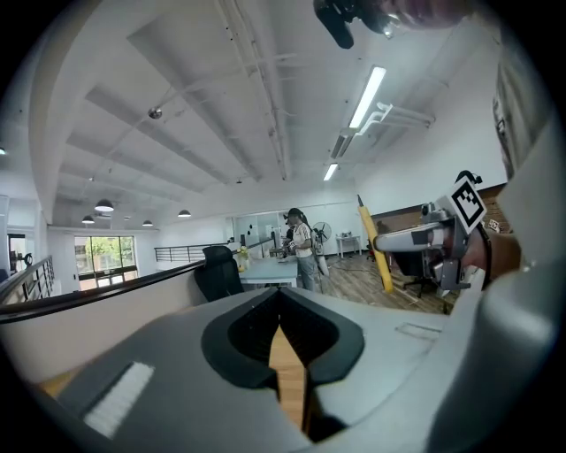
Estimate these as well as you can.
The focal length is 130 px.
Estimate the distance between the camera and the surface at (290,279). Answer in feet.
Answer:
Around 4.4 ft.
Estimate the camera's range to the surface at (250,123). Answer in feet.
Answer:
Around 8.3 ft.
How much distance separates the camera from the surface at (159,221), in feet?
Answer:
Around 18.8 ft.
